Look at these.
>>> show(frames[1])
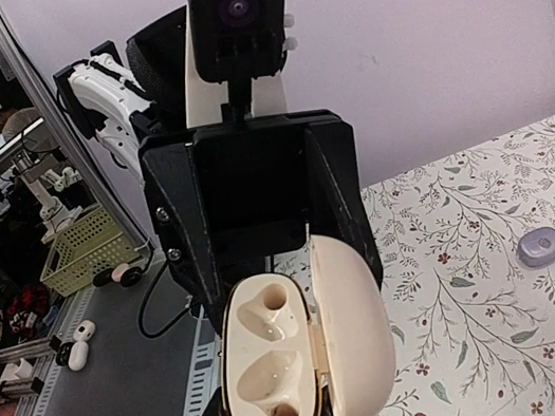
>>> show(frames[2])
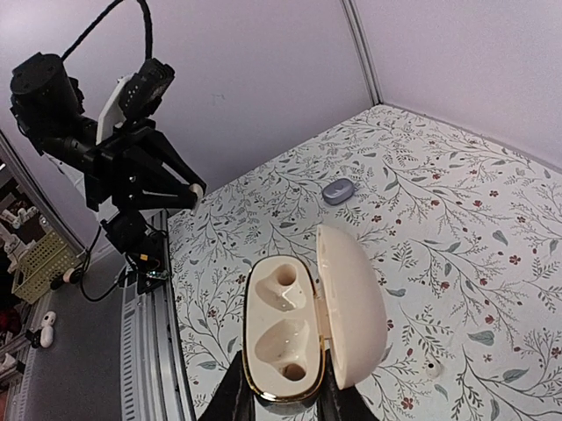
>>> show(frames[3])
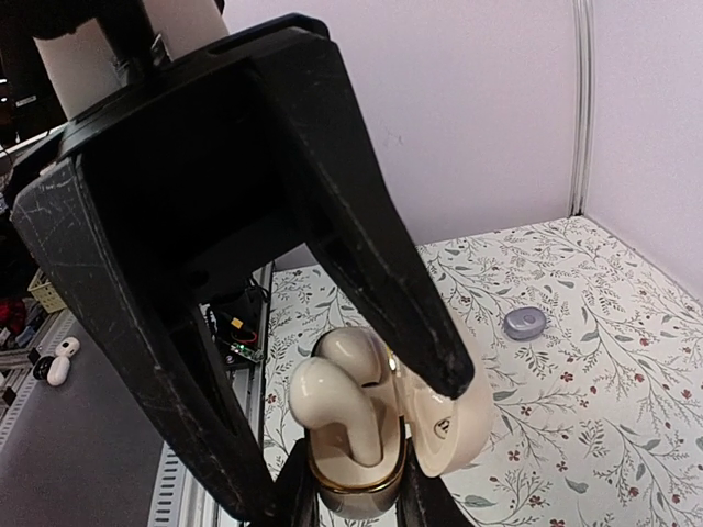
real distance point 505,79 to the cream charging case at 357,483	77.4 cm
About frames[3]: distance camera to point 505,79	64.9 cm
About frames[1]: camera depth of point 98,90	34.8 cm
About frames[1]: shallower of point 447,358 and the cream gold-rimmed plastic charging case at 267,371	the cream gold-rimmed plastic charging case at 267,371
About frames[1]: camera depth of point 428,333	37.1 cm
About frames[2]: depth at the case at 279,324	8.3 cm
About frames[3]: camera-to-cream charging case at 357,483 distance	7.0 cm
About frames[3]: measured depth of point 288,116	6.7 cm
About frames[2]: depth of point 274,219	58.8 cm
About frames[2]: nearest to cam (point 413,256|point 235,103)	point 413,256
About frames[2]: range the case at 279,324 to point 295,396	2.2 cm
